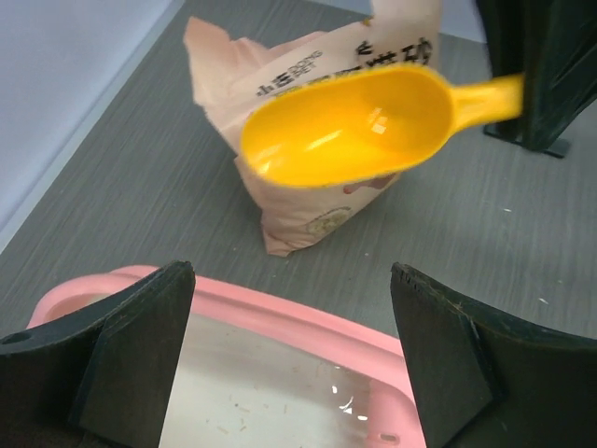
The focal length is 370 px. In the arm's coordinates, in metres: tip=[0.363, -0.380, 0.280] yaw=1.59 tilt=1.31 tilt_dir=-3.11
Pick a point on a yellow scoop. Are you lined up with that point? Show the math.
Yellow scoop: pixel (374, 123)
Where the gripper would land if lowered vertically: (306, 328)
Offset right in the image ≈ 0.047 m
Offset up in the image ≈ 0.099 m
Image right, in the arm's axes = (cos(yaw), sin(yaw)) = (cos(1.59), sin(1.59)) = (-0.019, 1.000)
Image up, in the arm's axes = (-sin(yaw), cos(yaw)) = (-1.000, -0.019)
Move = offset right × image right + offset up × image up = 0.047 × (-0.019, 1.000) + 0.099 × (-1.000, -0.019) = (-0.100, 0.045) m
New position = tip + move = (0.363, -0.380) + (-0.100, 0.045) = (0.263, -0.335) m
Distance to move = √((-0.100)² + 0.045²) = 0.110 m
Lined up (within 0.02 m)? 0.110 ≥ 0.02, so no
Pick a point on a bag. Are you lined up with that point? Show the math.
Bag: pixel (237, 75)
Where the gripper would land if lowered vertically: (306, 328)
Offset right in the image ≈ -0.057 m
Offset up in the image ≈ 0.215 m
Image right, in the arm's axes = (cos(yaw), sin(yaw)) = (cos(1.59), sin(1.59)) = (-0.019, 1.000)
Image up, in the arm's axes = (-sin(yaw), cos(yaw)) = (-1.000, -0.019)
Move = offset right × image right + offset up × image up = -0.057 × (-0.019, 1.000) + 0.215 × (-1.000, -0.019) = (-0.214, -0.061) m
New position = tip + move = (0.363, -0.380) + (-0.214, -0.061) = (0.149, -0.441) m
Distance to move = √((-0.214)² + (-0.061)²) = 0.223 m
Lined up (within 0.02 m)? 0.223 ≥ 0.02, so no
